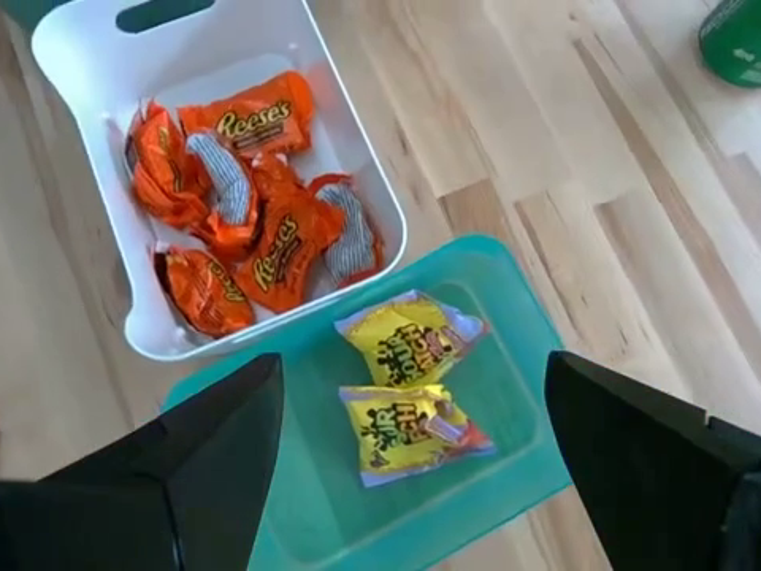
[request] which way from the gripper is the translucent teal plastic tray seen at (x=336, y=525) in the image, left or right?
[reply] left
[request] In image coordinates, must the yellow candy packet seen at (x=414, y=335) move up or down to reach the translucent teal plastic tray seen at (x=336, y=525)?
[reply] down
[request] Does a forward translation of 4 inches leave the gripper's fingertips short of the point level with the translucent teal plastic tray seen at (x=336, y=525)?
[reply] yes
